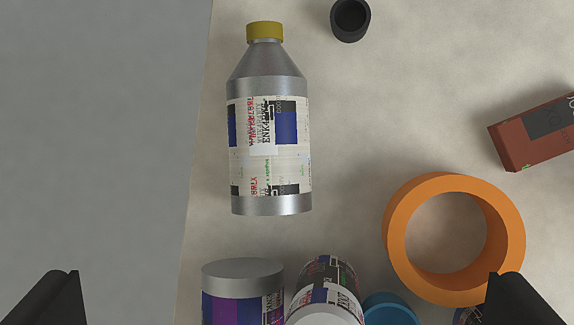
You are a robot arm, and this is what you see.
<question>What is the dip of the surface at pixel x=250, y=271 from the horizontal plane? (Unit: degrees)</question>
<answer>90</answer>
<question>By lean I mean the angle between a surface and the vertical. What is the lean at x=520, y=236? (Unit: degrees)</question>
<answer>90</answer>
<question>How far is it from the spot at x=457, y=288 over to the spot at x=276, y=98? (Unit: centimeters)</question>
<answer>20.2</answer>
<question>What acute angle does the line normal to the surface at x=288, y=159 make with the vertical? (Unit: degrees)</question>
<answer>35</answer>
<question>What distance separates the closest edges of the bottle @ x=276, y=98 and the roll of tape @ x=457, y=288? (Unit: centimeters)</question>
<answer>6.1</answer>
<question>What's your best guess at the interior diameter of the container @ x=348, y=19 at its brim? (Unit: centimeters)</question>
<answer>2.6</answer>
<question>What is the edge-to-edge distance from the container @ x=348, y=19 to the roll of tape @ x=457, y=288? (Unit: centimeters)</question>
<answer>12.8</answer>
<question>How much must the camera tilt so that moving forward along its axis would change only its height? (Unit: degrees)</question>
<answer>7</answer>
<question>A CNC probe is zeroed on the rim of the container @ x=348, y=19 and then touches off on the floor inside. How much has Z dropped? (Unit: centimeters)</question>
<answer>2.1</answer>
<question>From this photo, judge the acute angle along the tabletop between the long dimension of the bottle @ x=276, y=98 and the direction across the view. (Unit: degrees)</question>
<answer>88</answer>
